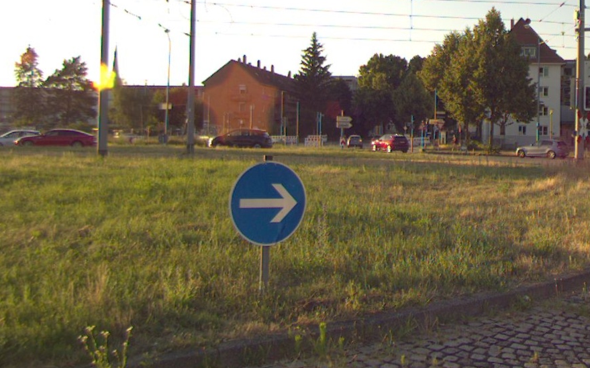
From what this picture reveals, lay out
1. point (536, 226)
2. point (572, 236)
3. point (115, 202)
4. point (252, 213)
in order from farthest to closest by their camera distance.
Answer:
1. point (115, 202)
2. point (536, 226)
3. point (572, 236)
4. point (252, 213)

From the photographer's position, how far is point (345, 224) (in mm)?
7695

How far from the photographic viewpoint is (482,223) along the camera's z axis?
321 inches

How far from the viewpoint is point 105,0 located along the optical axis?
2547 cm

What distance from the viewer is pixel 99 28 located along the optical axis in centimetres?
2562

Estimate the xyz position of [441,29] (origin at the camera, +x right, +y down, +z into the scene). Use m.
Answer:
(15.26, -15.51, 67.11)

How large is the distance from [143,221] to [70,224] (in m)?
0.73

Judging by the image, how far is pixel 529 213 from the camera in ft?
29.7

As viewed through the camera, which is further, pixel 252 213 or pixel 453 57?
pixel 453 57

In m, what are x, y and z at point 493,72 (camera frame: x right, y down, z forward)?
(16.76, -8.99, 53.73)

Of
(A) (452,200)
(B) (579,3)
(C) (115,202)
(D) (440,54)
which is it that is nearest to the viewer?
(C) (115,202)

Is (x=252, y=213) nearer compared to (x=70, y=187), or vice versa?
(x=252, y=213)

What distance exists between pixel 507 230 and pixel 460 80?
49710mm

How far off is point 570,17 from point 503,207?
1691 centimetres

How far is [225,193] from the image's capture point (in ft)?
15.0

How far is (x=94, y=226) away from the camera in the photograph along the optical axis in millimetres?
7359

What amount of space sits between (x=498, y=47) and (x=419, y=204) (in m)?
52.1

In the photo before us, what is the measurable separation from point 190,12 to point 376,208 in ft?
90.7

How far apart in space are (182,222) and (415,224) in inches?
103

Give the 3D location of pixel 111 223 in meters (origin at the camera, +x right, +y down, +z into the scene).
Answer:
(-1.79, 0.36, 7.20)

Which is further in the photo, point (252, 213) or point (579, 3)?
point (579, 3)

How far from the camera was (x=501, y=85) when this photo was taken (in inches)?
2079

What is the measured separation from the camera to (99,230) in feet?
23.9
